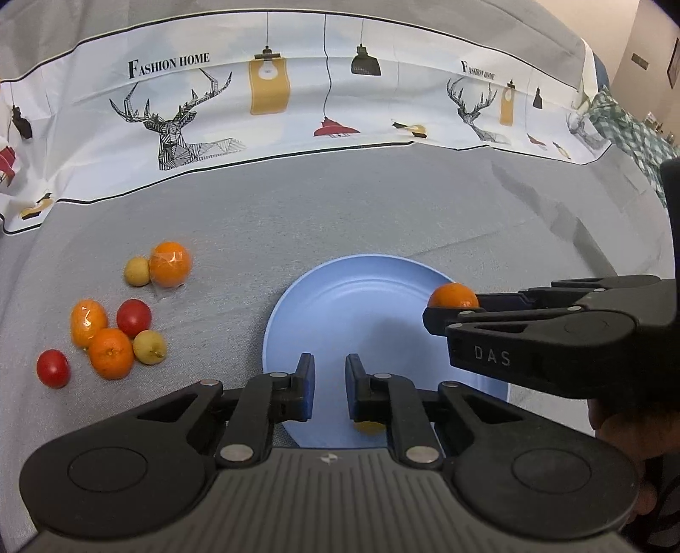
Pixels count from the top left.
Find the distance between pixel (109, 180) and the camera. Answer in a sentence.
Its depth is about 12.8 in.
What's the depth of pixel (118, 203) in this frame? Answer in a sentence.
The depth is 12.0 in.
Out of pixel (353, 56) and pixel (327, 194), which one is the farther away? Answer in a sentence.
Pixel (353, 56), it's more distant.
